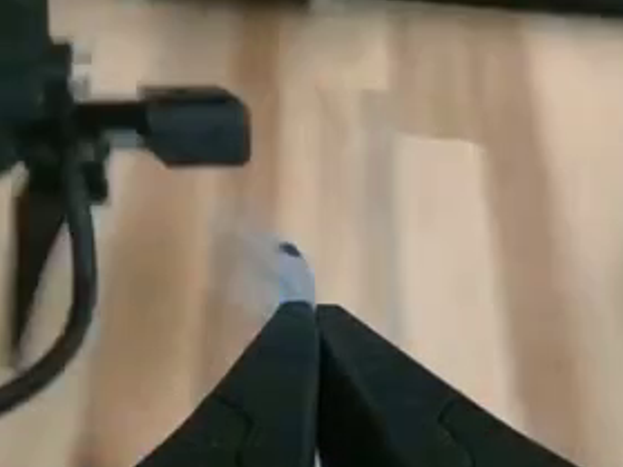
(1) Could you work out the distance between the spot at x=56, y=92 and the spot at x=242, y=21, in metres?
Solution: 0.232
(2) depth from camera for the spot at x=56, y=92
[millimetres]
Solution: 190
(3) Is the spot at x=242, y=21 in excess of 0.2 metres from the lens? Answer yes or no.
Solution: yes
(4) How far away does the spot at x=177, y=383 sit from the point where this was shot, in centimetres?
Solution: 28.9
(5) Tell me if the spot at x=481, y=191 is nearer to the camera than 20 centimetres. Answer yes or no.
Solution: no
